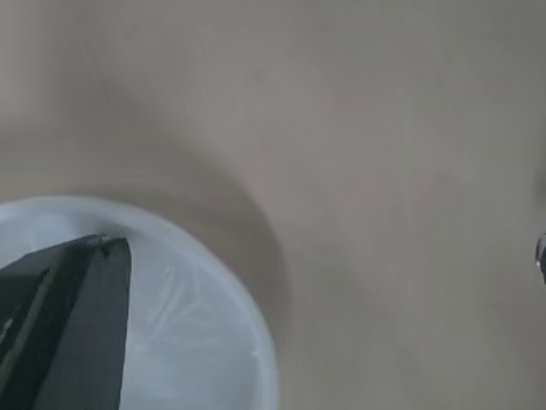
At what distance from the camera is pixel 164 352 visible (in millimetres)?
111

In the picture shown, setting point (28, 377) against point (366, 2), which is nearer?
point (28, 377)

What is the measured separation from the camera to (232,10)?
97 mm

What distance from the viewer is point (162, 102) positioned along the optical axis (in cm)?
10.0

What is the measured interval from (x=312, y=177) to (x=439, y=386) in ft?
0.16

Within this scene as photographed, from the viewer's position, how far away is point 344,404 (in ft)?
0.39

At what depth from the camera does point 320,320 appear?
11.4cm

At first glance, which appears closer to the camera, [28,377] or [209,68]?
[28,377]

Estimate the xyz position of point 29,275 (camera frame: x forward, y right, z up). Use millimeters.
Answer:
(74, -29, -8)

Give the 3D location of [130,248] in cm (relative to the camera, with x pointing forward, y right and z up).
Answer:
(10.6, -2.4, -0.7)

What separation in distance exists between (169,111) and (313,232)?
0.03 meters

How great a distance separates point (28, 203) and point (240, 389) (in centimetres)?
4.9

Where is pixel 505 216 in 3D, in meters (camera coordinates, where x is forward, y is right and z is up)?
(0.111, 0.041, -0.002)

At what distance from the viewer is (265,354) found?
4.48 inches

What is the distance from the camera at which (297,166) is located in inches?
4.16

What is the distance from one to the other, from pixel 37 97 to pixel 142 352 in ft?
0.15

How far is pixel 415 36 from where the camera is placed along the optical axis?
10.0cm

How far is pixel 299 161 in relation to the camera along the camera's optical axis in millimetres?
105

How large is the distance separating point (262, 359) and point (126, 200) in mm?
37
